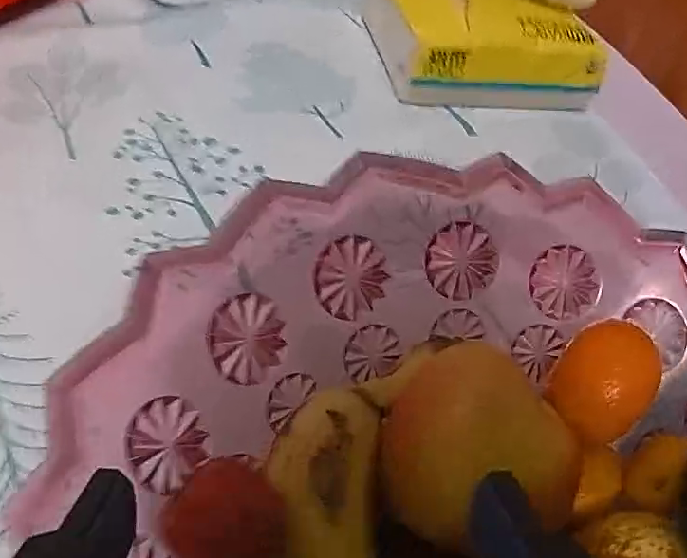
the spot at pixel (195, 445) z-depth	17 centimetres
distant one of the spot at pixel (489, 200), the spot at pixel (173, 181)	The spot at pixel (173, 181)
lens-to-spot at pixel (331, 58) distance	35 centimetres
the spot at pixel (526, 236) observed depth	22 centimetres
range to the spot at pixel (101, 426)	14 centimetres
